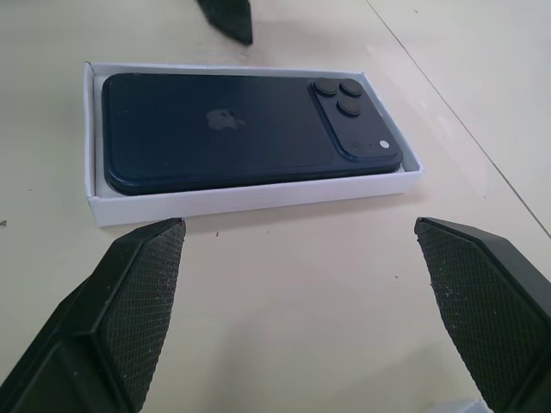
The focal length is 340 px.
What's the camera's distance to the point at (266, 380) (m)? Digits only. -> 0.136
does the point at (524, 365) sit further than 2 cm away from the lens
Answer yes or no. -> Yes.
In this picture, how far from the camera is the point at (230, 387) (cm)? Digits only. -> 13.0
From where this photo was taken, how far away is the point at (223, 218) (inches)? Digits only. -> 6.9
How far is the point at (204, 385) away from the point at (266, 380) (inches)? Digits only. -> 1.0
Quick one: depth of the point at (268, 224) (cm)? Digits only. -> 17.9
